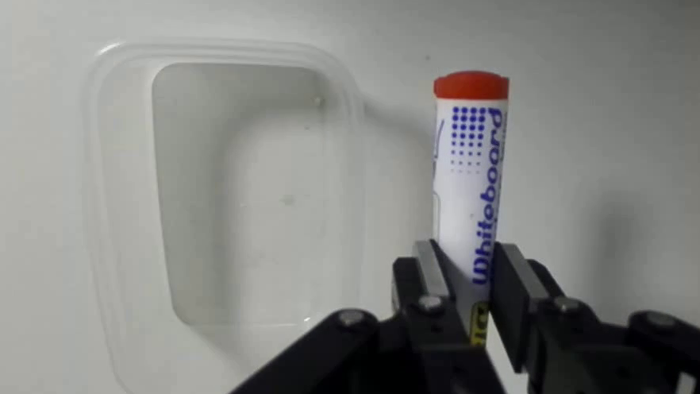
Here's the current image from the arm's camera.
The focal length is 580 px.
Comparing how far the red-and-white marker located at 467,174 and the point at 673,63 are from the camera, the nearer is the red-and-white marker located at 467,174.
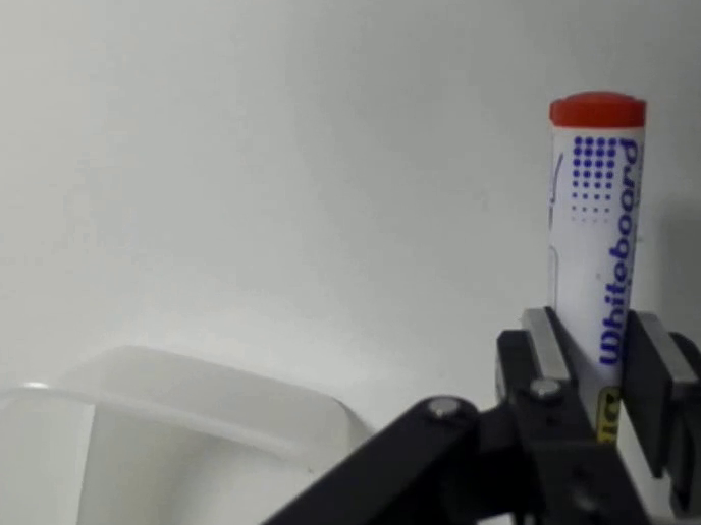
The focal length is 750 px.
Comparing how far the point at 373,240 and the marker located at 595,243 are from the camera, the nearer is the marker located at 595,243.
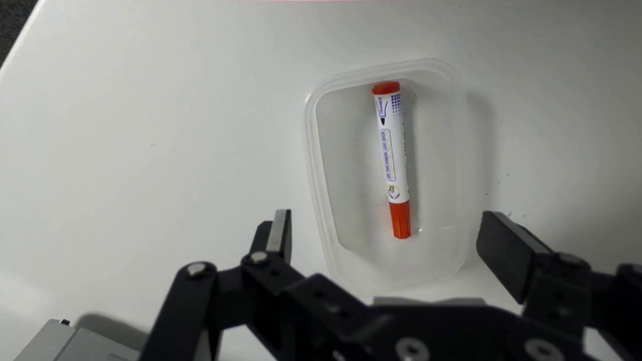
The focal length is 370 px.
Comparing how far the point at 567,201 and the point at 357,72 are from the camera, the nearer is the point at 357,72.
